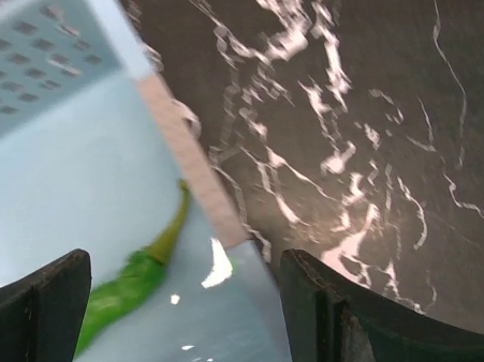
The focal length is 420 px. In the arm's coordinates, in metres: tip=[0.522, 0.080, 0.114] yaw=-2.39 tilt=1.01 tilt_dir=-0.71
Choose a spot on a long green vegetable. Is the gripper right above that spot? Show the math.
Long green vegetable: pixel (119, 296)
Spot straight below the gripper: (218, 258)
Offset right in the picture ≈ -0.052 m
Offset up in the picture ≈ -0.022 m
Picture right, in the arm's axes = (cos(yaw), sin(yaw)) = (cos(-2.39), sin(-2.39)) = (-0.731, -0.683)
Picture up, in the arm's axes = (-sin(yaw), cos(yaw)) = (0.683, -0.731)
Move = offset right × picture right + offset up × picture up = -0.052 × (-0.731, -0.683) + (-0.022) × (0.683, -0.731) = (0.023, 0.052) m
Target = tip + move = (0.522, 0.080) + (0.023, 0.052) = (0.545, 0.132) m
Distance to move = √(0.023² + 0.052²) = 0.057 m
Lined up (within 0.02 m)? 0.057 ≥ 0.02, so no
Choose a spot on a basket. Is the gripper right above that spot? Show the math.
Basket: pixel (27, 140)
Spot straight below the gripper: (218, 258)
Offset right in the picture ≈ -0.121 m
Offset up in the picture ≈ 0.074 m
Picture right, in the arm's axes = (cos(yaw), sin(yaw)) = (cos(-2.39), sin(-2.39)) = (-0.731, -0.683)
Picture up, in the arm's axes = (-sin(yaw), cos(yaw)) = (0.683, -0.731)
Move = offset right × picture right + offset up × picture up = -0.121 × (-0.731, -0.683) + 0.074 × (0.683, -0.731) = (0.139, 0.029) m
Target = tip + move = (0.522, 0.080) + (0.139, 0.029) = (0.661, 0.109) m
Distance to move = √(0.139² + 0.029²) = 0.142 m
Lined up (within 0.02 m)? 0.142 ≥ 0.02, so no
